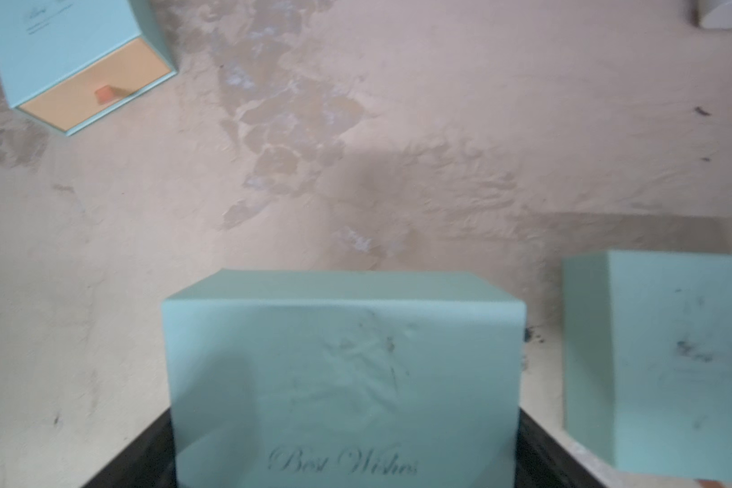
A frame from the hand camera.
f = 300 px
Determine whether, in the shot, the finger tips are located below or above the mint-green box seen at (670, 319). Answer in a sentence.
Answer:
The finger tips appear below the mint-green box seen at (670, 319) in the shot.
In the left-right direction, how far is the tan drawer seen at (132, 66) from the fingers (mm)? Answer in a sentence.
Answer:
The left/right displacement of the tan drawer seen at (132, 66) relative to the tool tip is 139 millimeters left.
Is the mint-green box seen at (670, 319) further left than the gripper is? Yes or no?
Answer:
No.
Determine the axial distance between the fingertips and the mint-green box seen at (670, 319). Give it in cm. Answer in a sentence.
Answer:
In the gripper's forward direction, the gap from the tips to the mint-green box seen at (670, 319) measures 5.0 centimeters.
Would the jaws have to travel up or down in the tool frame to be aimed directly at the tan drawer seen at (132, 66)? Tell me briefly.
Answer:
It's up.
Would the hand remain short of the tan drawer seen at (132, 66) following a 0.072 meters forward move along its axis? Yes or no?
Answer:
Yes.
